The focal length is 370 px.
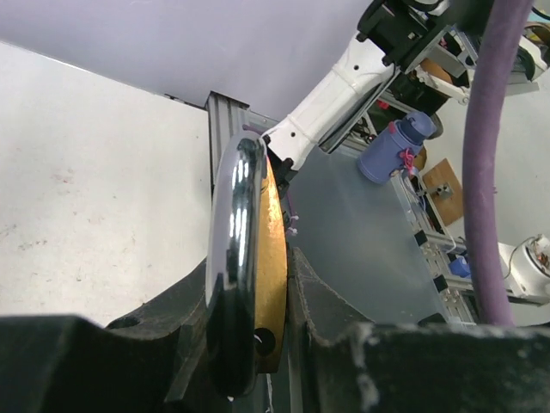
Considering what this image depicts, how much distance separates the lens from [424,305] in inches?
29.47

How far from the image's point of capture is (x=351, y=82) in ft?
1.595

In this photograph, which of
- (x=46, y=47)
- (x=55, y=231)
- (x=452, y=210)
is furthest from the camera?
(x=452, y=210)

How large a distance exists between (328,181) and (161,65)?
1.398ft

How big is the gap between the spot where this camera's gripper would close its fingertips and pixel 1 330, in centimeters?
11.8

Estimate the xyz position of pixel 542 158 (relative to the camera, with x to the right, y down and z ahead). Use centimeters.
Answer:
(156.9, -27.9, 216.3)

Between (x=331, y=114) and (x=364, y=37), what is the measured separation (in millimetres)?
105

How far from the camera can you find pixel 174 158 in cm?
64.4

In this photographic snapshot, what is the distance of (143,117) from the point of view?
66.5cm

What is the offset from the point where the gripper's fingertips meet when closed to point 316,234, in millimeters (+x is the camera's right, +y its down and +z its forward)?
(85, 35, 563)

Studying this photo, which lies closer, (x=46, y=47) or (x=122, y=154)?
(x=122, y=154)

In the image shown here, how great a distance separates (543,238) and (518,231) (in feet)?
4.877

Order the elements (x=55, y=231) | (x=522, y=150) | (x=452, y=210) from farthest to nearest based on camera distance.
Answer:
(x=452, y=210)
(x=522, y=150)
(x=55, y=231)

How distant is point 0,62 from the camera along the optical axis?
0.577 metres

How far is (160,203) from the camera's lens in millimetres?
571

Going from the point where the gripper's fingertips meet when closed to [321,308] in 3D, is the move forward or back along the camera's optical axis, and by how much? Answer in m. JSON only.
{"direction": "back", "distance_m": 0.065}

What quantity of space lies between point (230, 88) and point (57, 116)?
366 mm

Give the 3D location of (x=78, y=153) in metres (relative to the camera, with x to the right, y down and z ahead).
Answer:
(-0.292, -0.079, 0.550)

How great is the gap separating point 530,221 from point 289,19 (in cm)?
207.8

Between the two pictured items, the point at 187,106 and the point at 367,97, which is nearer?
the point at 367,97

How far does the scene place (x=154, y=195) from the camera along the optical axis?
574 millimetres

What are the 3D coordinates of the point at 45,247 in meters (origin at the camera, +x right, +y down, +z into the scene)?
(-0.278, 0.050, 0.446)

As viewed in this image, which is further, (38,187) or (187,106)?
(187,106)

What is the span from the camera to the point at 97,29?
0.666 meters

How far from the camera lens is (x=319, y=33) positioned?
0.767 m

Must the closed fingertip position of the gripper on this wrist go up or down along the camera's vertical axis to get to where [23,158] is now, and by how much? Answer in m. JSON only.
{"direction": "up", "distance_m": 0.083}

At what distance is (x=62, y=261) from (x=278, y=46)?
575mm
